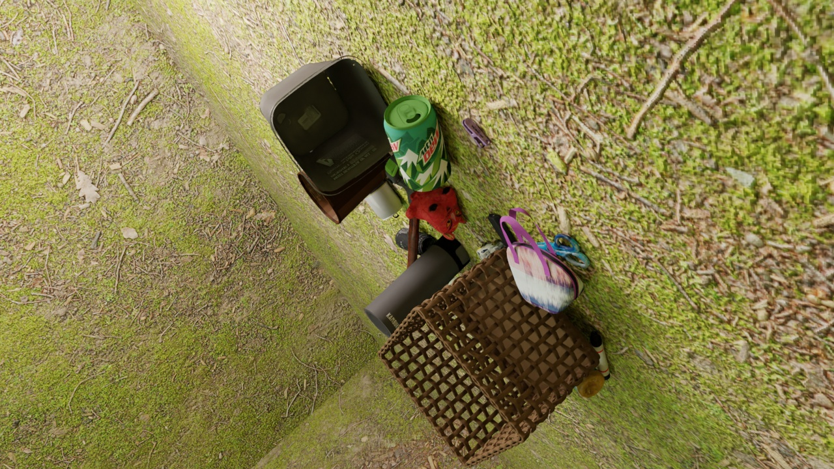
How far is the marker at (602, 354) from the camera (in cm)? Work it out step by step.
Edge pixels: (593, 330), (607, 379)
True size across the line of sight ≈ 8.9 cm
Apparent size = √((607 − 593)² + (379 − 330)²) = 51 px
Focal length ≈ 600 px
Depth = focal length × true size / apparent size = 600 × 8.9 / 51 = 104.7 cm
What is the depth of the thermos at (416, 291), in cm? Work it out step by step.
Edge pixels: (374, 325), (461, 243)
True size across the line of sight ≈ 25.0 cm
Apparent size = √((461 − 374)² + (325 − 243)²) = 120 px
Depth = focal length × true size / apparent size = 600 × 25.0 / 120 = 125.0 cm
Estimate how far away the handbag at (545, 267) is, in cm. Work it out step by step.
Edge pixels: (500, 217), (568, 306)
True size across the line of sight ≈ 16.8 cm
Apparent size = √((568 − 500)² + (306 − 217)²) = 112 px
Depth = focal length × true size / apparent size = 600 × 16.8 / 112 = 90.0 cm
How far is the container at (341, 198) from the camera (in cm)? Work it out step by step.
Edge pixels: (297, 174), (389, 156)
True size across the line of sight ≈ 19.3 cm
Apparent size = √((389 − 297)² + (174 − 156)²) = 94 px
Depth = focal length × true size / apparent size = 600 × 19.3 / 94 = 123.2 cm
